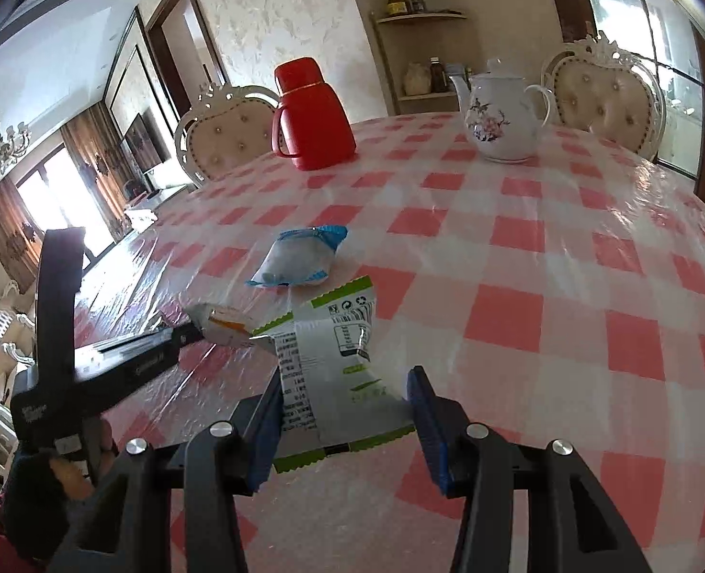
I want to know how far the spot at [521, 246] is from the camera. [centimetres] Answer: 24.1
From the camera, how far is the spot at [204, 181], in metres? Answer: 1.089
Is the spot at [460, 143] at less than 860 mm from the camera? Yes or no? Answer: Yes.
